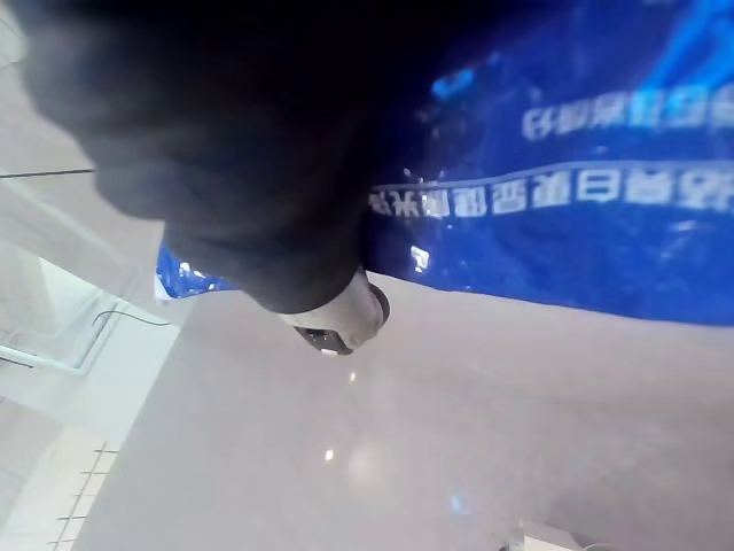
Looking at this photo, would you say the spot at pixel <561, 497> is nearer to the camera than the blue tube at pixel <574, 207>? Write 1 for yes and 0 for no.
0
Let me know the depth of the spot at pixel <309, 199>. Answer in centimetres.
6.8 centimeters.
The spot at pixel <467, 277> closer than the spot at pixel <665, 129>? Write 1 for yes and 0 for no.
0
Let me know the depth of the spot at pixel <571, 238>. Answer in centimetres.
7.0 centimeters.
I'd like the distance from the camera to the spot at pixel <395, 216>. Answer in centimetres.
8.2 centimeters.
